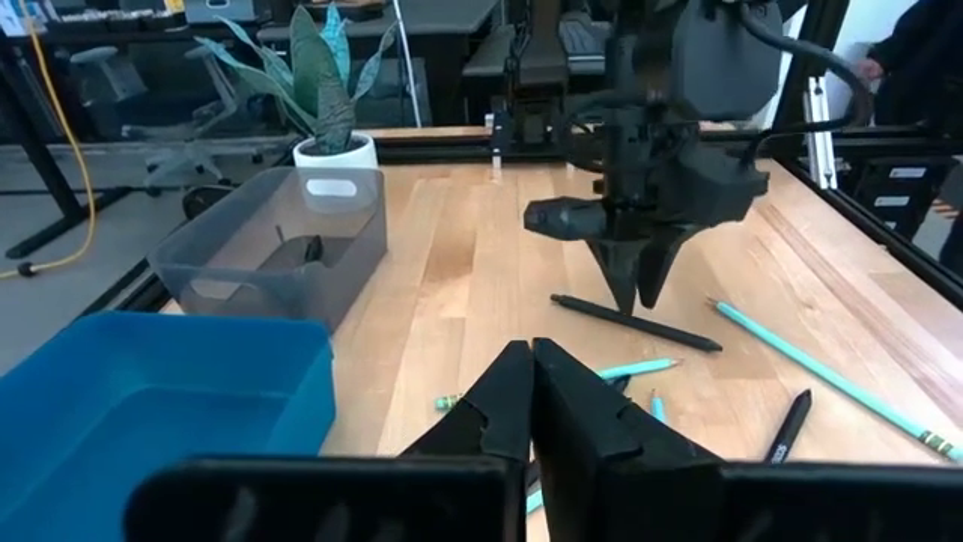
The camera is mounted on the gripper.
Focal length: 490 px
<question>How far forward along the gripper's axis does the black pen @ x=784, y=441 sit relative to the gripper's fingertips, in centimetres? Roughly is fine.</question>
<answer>Something like 15 cm.</answer>
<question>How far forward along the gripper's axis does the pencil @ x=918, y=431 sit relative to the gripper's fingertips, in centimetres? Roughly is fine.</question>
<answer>Something like 16 cm.</answer>
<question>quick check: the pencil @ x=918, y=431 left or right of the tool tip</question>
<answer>I'm going with right.</answer>
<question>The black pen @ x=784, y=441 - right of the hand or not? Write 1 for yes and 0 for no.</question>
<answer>1</answer>
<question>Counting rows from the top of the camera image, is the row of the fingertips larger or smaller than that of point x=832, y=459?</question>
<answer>The row number is smaller for the fingertips.</answer>
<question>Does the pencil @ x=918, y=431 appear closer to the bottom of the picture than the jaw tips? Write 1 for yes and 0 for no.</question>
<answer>1.</answer>
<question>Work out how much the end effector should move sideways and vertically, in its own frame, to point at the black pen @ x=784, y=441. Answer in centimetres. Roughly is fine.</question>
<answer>The gripper should go 18 cm to the right and 15 cm down.</answer>
